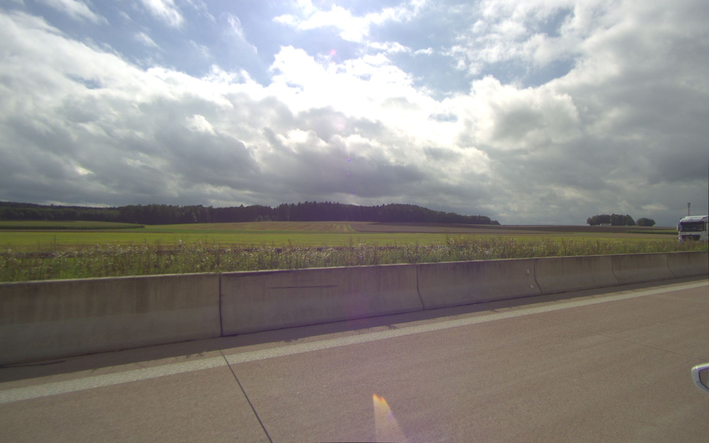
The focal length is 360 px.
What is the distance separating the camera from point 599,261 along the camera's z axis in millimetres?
10107

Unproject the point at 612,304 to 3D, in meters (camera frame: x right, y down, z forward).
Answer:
(4.99, 1.50, 7.11)

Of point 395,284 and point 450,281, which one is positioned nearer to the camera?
point 395,284

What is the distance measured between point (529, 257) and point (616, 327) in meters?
3.16

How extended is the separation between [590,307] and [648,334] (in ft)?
5.13

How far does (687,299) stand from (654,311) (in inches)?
86.8

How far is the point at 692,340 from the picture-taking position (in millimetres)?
4881

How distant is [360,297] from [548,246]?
6399 millimetres

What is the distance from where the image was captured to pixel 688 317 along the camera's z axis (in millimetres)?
6200

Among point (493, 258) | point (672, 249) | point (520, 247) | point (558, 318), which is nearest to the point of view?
point (558, 318)

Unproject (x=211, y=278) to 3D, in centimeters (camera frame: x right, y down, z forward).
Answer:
(-200, 72, 500)

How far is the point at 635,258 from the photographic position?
36.6ft

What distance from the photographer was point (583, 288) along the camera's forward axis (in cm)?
879

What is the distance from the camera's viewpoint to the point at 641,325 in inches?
224

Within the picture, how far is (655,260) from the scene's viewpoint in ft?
38.7

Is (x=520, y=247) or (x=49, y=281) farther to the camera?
(x=520, y=247)

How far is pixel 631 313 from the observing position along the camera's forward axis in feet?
21.1

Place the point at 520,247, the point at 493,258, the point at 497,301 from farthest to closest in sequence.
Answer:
the point at 520,247, the point at 493,258, the point at 497,301

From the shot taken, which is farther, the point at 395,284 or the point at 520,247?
the point at 520,247

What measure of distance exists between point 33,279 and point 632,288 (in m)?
11.6

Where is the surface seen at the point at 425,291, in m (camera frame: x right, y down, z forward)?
(1.28, 1.21, 6.84)

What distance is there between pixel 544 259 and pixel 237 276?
7.27 metres

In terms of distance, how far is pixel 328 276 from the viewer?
590cm
